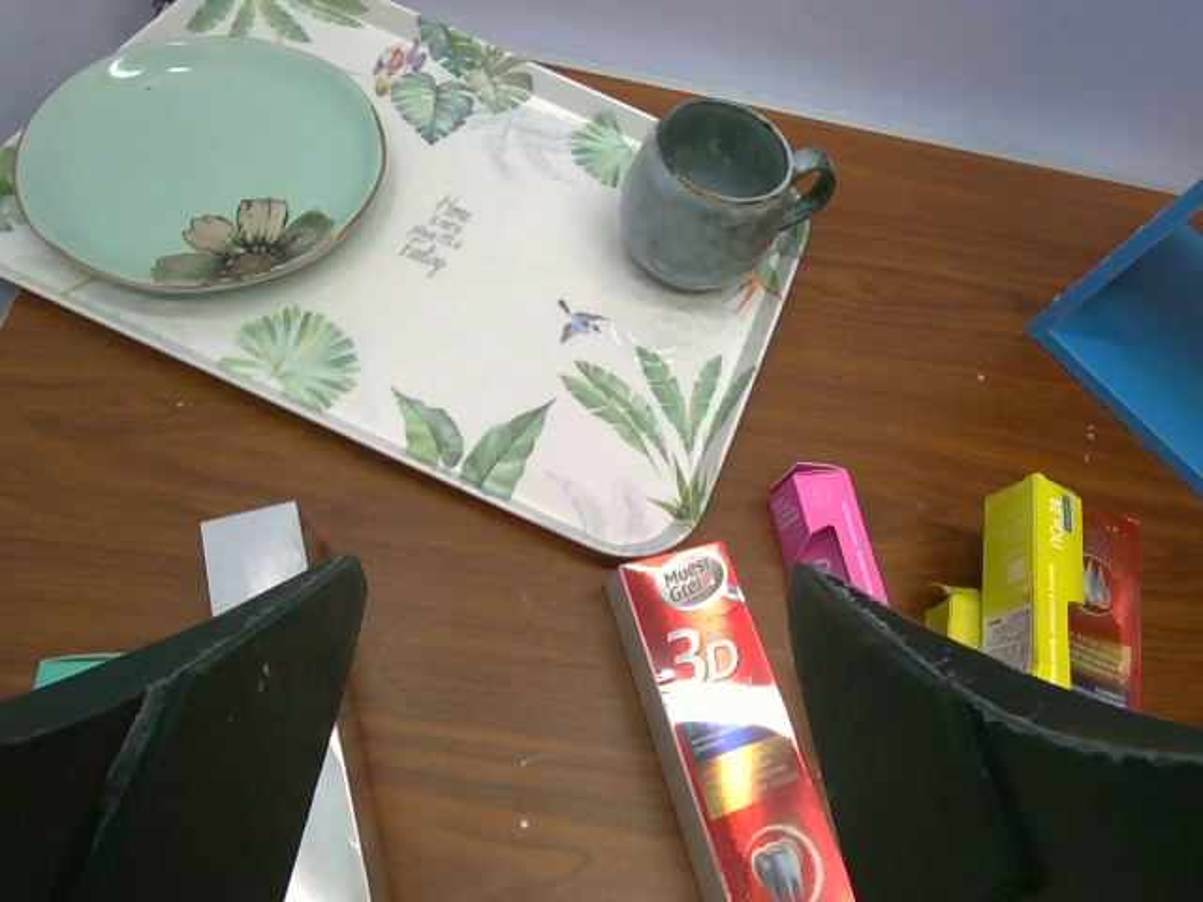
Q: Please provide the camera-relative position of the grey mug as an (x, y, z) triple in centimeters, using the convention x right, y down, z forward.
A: [6.4, -17.5, 43.7]
